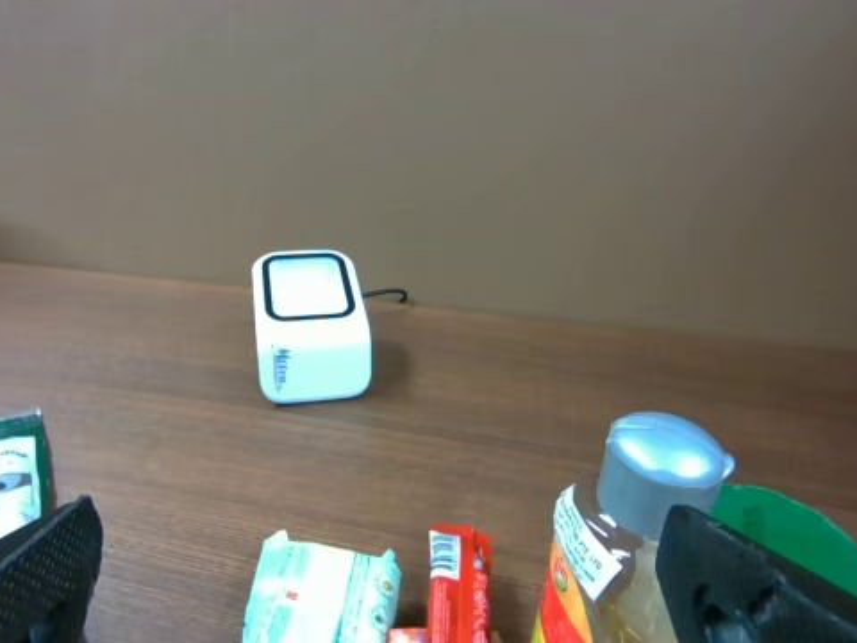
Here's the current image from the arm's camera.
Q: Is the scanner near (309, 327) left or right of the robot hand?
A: Left.
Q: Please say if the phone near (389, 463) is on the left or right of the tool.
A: There isn't a phone in this view.
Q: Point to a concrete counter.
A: I can't see the concrete counter here.
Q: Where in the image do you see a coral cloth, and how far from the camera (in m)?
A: There isn't a coral cloth in this view.
